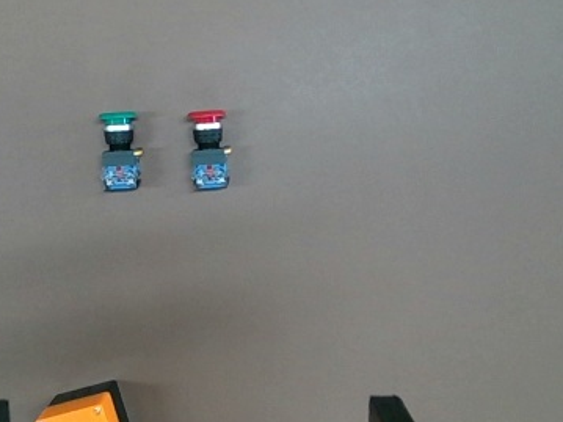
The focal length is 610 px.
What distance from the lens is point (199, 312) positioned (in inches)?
25.37

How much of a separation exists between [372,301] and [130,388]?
0.275 metres

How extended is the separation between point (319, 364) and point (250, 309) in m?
0.094

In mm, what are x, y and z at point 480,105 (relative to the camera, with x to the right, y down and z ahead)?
(200, -107, 628)

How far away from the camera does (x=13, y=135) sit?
614mm

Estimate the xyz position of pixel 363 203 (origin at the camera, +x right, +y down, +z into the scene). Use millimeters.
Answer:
(83, -8, 636)

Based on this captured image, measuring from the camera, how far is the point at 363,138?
2.060 ft

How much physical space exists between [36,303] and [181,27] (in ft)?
1.084

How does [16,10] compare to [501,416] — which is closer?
[16,10]

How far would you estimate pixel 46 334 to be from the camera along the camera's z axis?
0.641 m

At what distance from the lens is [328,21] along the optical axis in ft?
2.006

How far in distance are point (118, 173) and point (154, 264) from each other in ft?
0.349

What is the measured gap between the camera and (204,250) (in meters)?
0.636

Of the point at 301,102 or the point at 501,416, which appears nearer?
the point at 301,102

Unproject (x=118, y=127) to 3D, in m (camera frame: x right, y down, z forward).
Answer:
(-0.162, -0.083, 0.590)

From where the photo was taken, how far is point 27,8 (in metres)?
0.598

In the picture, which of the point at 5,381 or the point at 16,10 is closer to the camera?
the point at 16,10

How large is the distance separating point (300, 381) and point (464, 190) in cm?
26.4

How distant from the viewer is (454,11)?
0.615m

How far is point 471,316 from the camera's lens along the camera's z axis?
65.5cm

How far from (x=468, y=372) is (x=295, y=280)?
207 millimetres
